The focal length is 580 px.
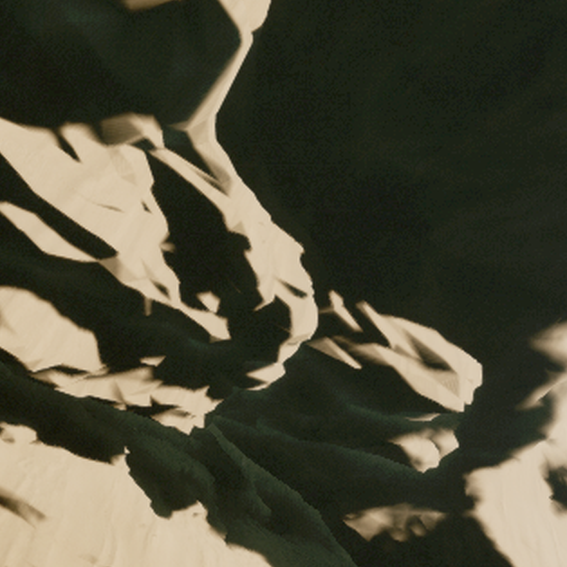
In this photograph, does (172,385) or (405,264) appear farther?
(405,264)

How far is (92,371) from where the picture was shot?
14.0 m

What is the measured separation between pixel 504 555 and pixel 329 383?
10.2 meters

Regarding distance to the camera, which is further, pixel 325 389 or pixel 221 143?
pixel 325 389

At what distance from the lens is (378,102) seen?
64.7 ft

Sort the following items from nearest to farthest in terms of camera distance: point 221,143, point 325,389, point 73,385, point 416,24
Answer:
point 73,385, point 221,143, point 416,24, point 325,389

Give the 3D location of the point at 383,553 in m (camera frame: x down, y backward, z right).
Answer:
(10.73, -24.24, 4.11)

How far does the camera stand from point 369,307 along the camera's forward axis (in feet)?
65.8

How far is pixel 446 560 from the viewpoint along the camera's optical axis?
2368 cm

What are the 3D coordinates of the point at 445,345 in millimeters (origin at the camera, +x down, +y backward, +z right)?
(2137, -20771, 5829)

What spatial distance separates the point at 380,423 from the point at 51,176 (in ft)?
55.1

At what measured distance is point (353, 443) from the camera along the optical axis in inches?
959

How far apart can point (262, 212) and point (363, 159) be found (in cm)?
770

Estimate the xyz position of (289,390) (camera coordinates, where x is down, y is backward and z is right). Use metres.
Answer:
(3.88, -21.92, 0.29)

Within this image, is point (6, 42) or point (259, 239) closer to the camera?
point (6, 42)

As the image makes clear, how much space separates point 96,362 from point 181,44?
7.67 metres

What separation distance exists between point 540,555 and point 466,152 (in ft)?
53.8

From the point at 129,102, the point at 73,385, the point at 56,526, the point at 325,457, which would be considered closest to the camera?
the point at 129,102

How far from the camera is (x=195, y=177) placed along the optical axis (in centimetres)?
1366

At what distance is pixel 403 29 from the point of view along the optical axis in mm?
17947

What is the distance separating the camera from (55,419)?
15757 millimetres

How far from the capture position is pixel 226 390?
18699 millimetres

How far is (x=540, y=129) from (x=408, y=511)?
1660 centimetres
